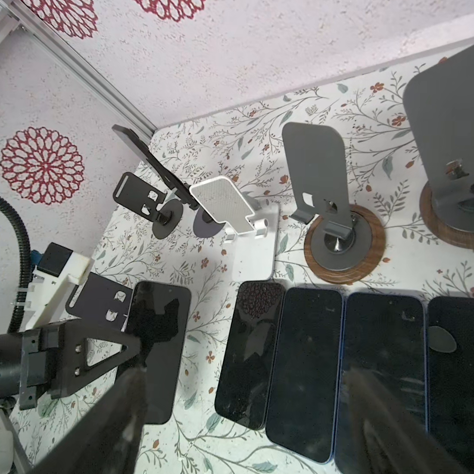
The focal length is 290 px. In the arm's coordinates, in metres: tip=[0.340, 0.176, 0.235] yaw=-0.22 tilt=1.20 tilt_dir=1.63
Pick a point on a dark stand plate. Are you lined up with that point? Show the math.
Dark stand plate: pixel (101, 301)
Where the gripper would land if lowered vertically: (397, 424)
Error right in the picture ≈ -0.342 m
Error up in the picture ≈ 0.151 m
Picture right, in the arm's axes = (cos(yaw), sin(yaw)) = (cos(-0.22), sin(-0.22)) = (0.976, -0.218)
Picture up, in the arm's axes = (-sin(yaw), cos(yaw)) = (0.218, 0.976)
Move = error right × picture right + error up × picture up = -0.342 × (0.976, -0.218) + 0.151 × (0.218, 0.976) = (-0.301, 0.222) m
Goal = tip + move = (0.340, 0.176) + (-0.301, 0.222) = (0.039, 0.398) m
Distance to move = √((-0.301)² + 0.222²) = 0.374 m
Lined up (within 0.02 m)? 0.374 ≥ 0.02, so no
